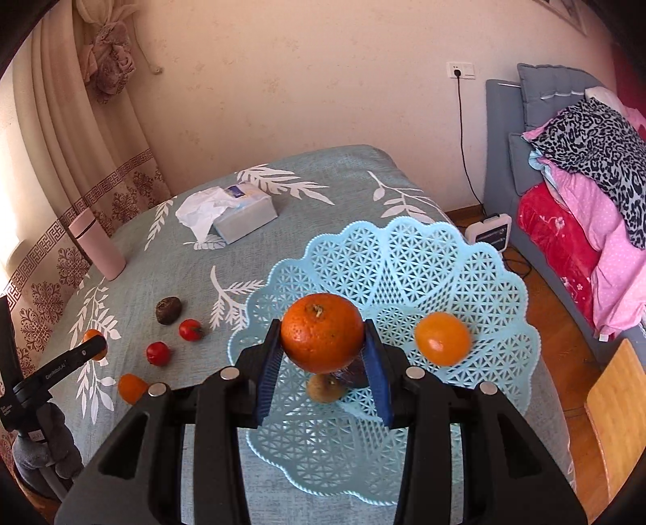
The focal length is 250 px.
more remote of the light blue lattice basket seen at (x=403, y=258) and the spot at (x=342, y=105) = spot at (x=342, y=105)
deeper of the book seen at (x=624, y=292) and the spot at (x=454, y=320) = not in the image
